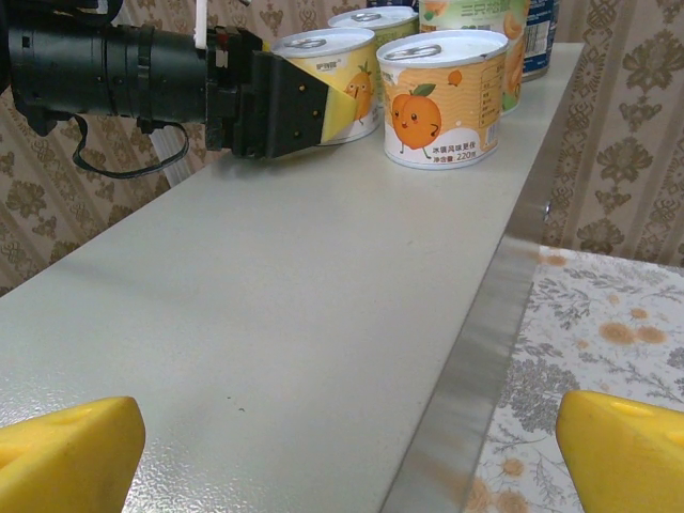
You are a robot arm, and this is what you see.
Operator: Is the point at (322, 276) set back farther from the camera than the point at (486, 169)? Write 1 for yes and 0 for no.
Robot: 0
Operator: what depth is the short can at pixel (321, 46) at
Robot: The camera is 27.2 cm from the short can at pixel (321, 46).
Operator: Depth reading at the point at (393, 235)?
Robot: I'd say 20.5 cm.
